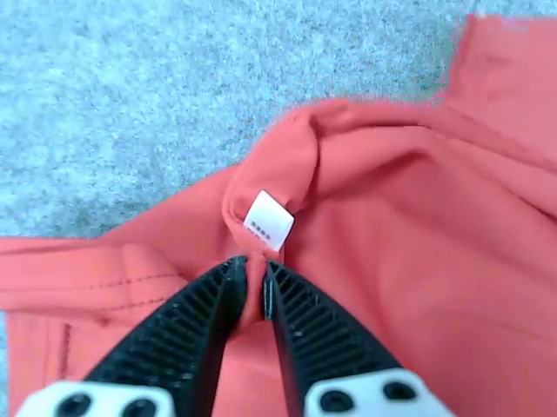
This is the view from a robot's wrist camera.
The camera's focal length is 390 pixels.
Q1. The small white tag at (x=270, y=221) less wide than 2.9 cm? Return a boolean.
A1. true

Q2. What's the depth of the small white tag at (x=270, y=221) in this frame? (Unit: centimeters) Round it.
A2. It's roughly 14 cm from the lens.

